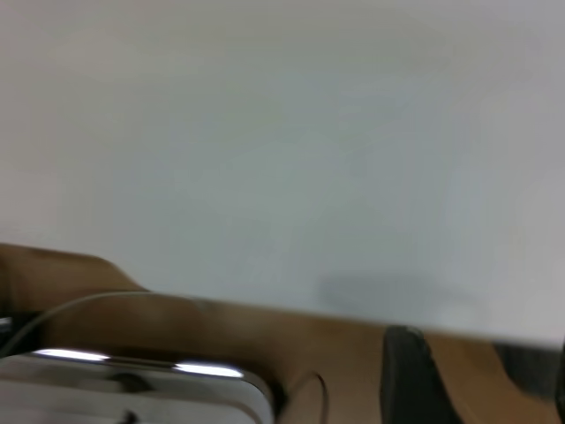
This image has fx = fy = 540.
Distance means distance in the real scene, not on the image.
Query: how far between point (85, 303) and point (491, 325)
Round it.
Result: 35 centimetres
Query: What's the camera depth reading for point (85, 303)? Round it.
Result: 47 centimetres
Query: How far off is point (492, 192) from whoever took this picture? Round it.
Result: 47 centimetres
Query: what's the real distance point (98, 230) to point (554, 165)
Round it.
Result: 40 centimetres
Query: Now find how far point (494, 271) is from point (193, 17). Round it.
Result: 35 centimetres
